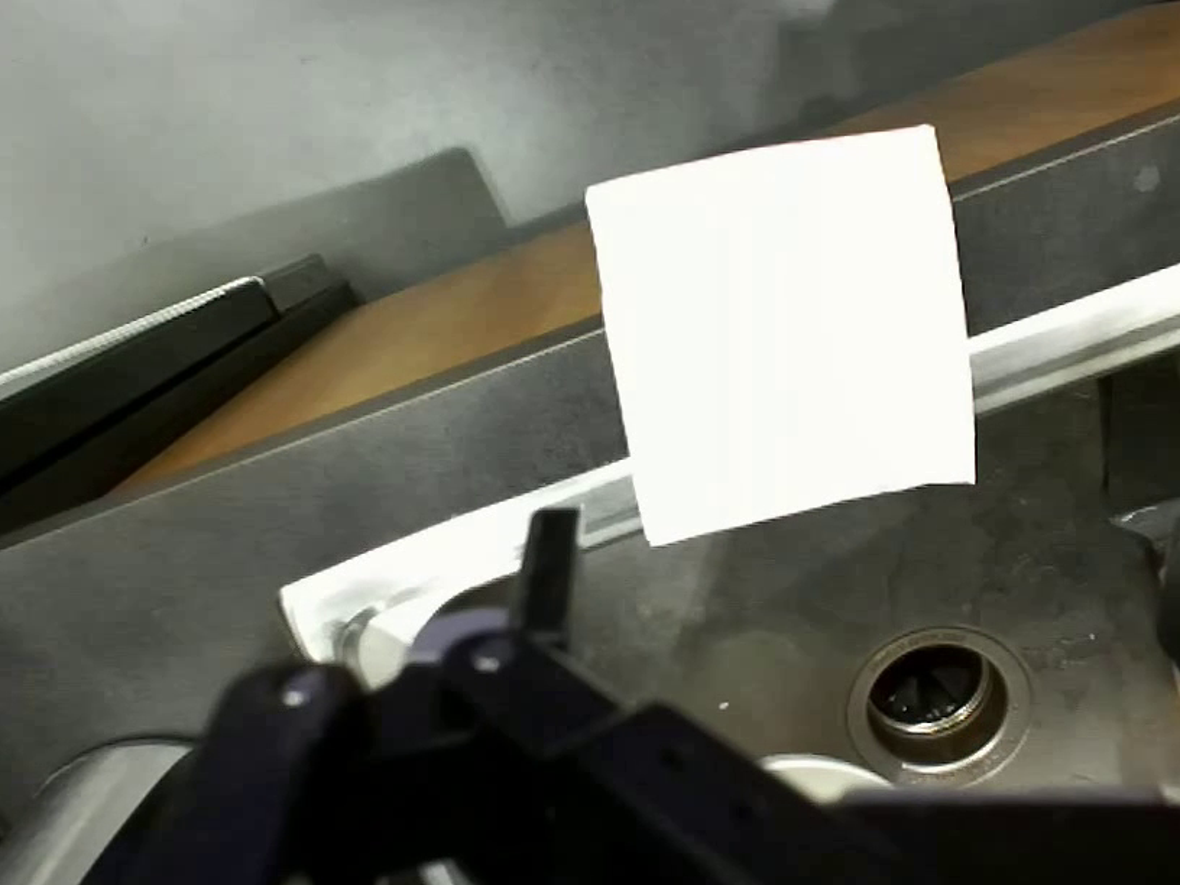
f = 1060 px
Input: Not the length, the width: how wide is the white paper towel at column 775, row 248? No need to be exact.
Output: I'd estimate 6 in.
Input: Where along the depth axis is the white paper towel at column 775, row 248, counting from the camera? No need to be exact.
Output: It's about 17 in away.
